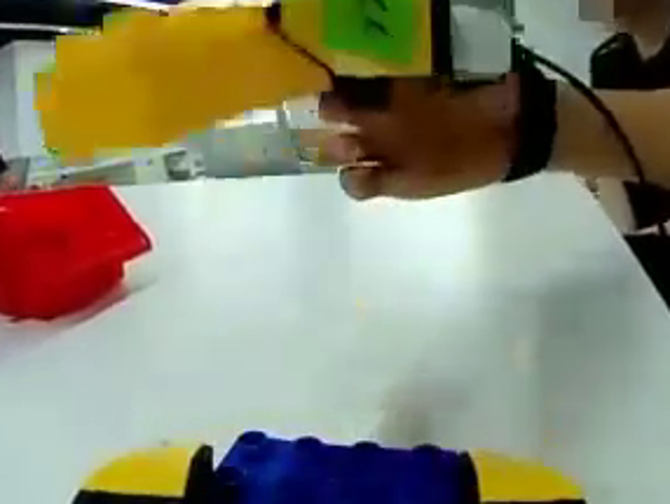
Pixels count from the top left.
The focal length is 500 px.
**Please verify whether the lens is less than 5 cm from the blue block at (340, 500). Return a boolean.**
False

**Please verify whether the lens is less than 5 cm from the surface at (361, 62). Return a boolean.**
False

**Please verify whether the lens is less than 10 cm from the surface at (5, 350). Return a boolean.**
False

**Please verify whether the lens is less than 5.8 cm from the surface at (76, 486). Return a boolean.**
False

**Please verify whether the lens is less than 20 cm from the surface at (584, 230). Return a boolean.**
False

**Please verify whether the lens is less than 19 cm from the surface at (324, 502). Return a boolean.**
True

